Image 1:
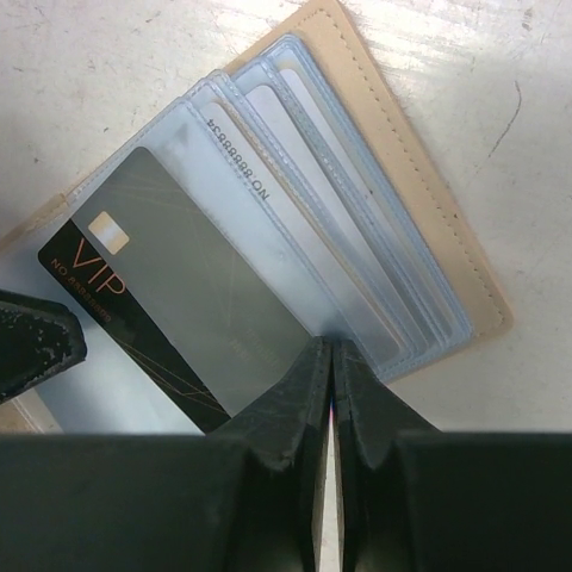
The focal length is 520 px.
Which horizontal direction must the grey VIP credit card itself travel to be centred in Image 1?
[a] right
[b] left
[a] right
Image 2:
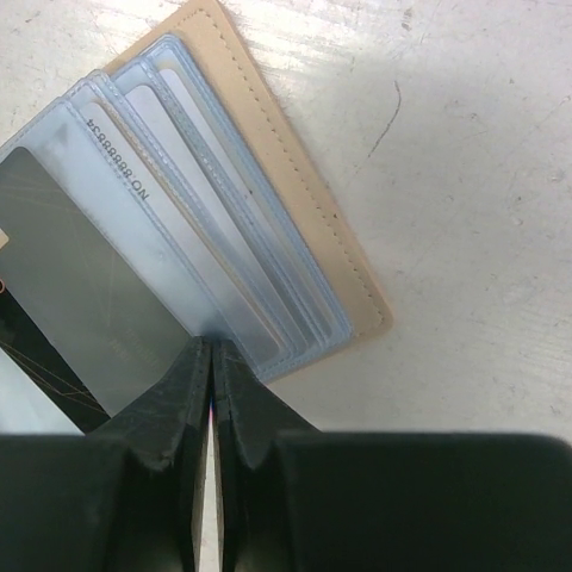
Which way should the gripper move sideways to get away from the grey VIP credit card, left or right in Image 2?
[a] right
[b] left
[a] right
